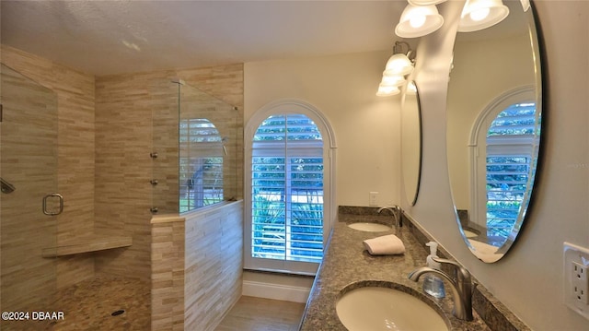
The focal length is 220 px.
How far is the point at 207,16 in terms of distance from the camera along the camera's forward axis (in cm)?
176

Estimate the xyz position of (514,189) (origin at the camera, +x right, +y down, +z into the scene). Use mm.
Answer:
(591, 64, 603)

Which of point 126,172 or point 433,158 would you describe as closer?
point 433,158

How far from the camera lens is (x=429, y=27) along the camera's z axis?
1079 millimetres

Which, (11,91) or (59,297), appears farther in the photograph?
(59,297)

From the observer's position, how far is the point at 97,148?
9.54 feet

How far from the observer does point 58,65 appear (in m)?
2.59

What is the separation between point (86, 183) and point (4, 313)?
4.70ft

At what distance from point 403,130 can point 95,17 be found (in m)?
2.77

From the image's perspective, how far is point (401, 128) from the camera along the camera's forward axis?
87.7 inches

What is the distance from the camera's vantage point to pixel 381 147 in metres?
2.32

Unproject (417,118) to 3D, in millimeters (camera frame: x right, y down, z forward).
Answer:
(887, -339, 1623)

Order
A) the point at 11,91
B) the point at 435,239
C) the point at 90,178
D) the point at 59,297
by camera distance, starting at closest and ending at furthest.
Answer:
the point at 435,239 → the point at 11,91 → the point at 59,297 → the point at 90,178

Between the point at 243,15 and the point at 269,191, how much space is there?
5.30 feet

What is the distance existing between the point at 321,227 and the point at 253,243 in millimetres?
781

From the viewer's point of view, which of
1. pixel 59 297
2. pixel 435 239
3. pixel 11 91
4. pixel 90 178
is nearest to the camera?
pixel 435 239

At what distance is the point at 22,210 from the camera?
2.03m

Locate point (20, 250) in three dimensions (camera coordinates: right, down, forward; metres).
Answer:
(-2.45, 0.76, 2.01)

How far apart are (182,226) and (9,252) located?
65.9 inches

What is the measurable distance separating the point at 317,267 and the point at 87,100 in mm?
3471

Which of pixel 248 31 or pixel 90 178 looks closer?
pixel 248 31

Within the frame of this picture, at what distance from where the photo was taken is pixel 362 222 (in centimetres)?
214

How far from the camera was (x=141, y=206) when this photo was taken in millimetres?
2768
